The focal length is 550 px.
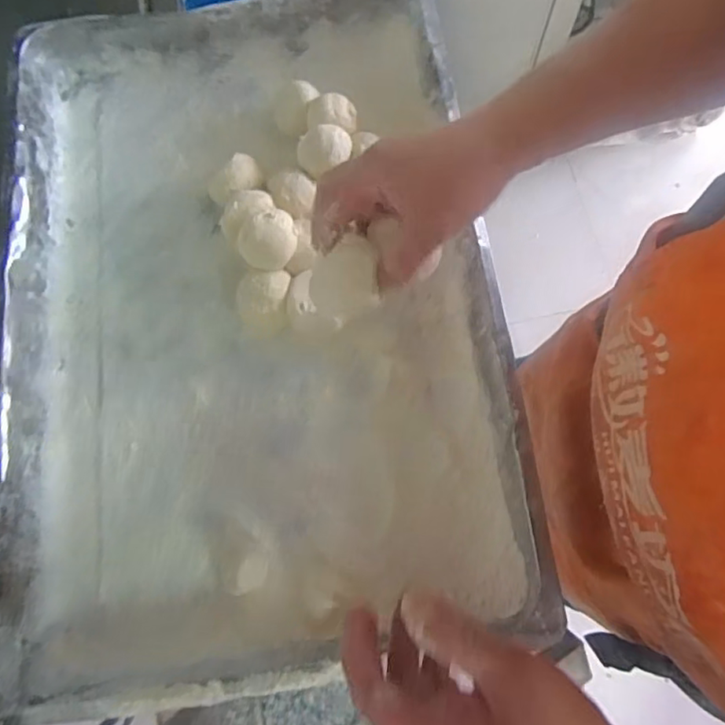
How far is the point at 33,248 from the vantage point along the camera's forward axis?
1.591 ft

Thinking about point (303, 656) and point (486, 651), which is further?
point (303, 656)

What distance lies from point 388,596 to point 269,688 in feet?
0.316

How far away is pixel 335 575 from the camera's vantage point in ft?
1.378

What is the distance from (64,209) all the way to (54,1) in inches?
11.23

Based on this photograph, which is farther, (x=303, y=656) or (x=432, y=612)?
(x=303, y=656)

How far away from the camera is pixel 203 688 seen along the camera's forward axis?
37.2cm

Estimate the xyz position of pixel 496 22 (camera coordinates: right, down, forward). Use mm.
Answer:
(249, -631, 998)

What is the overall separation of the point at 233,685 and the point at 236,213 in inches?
13.88

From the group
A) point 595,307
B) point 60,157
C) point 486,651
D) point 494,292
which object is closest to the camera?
point 486,651

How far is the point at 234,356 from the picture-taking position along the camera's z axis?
19.15 inches

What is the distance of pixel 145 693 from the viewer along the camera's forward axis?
1.237ft

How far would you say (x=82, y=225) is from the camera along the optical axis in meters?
0.519

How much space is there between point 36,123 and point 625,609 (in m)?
0.642

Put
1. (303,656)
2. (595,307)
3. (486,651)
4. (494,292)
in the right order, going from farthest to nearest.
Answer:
(595,307), (494,292), (303,656), (486,651)

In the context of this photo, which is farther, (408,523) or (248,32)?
(248,32)

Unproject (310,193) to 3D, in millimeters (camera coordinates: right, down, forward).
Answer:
(-45, -150, 488)

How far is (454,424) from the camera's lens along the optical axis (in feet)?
1.471

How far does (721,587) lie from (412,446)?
24.6cm

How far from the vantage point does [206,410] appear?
47.4cm

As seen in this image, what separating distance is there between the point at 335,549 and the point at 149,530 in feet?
0.480

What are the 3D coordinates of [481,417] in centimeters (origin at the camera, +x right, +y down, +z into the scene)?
(9.6, 4.4, 44.3)

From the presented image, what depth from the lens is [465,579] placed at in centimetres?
40.6
